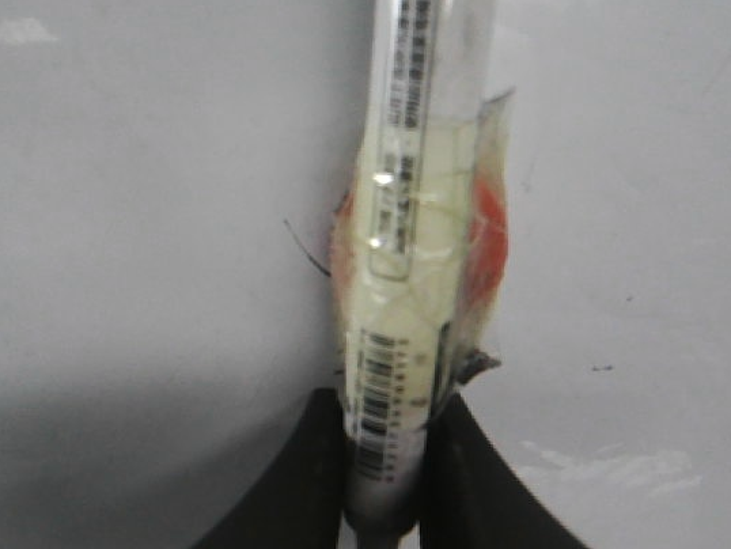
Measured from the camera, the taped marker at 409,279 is 91 millimeters away.
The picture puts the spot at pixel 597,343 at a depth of 126 millimeters.
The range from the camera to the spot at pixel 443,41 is 81 millimeters.
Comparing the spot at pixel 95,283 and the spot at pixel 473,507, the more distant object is the spot at pixel 95,283.
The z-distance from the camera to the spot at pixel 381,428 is 99 millimeters.
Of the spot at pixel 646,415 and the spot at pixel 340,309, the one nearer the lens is the spot at pixel 340,309.
